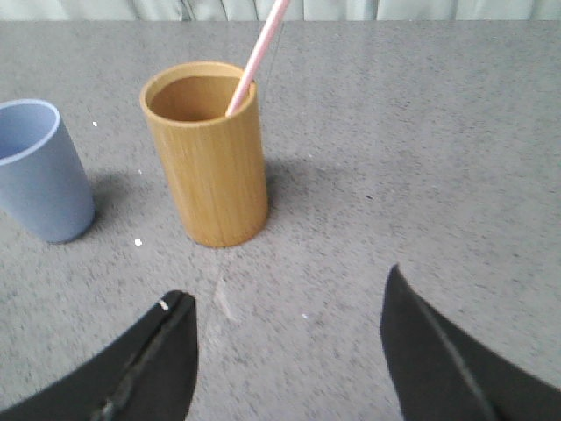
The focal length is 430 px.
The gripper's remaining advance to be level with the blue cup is 8.6 inches.
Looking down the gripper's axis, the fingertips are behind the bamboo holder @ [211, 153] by 7.4 inches.
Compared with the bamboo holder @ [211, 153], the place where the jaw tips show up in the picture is lower.
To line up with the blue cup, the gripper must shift left.
